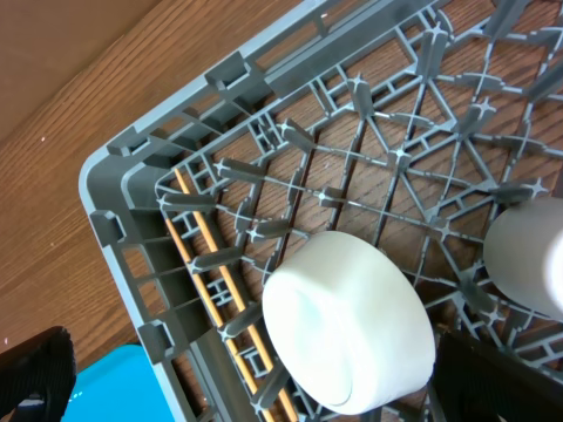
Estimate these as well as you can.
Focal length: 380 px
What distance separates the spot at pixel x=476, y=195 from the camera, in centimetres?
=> 29.2cm
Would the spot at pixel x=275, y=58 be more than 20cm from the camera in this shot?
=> Yes
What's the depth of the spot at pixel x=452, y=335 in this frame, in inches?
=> 3.6in
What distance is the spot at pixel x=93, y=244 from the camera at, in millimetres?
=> 405mm
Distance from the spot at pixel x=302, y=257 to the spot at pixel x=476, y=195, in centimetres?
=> 14.5cm
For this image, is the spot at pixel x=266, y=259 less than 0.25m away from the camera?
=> No
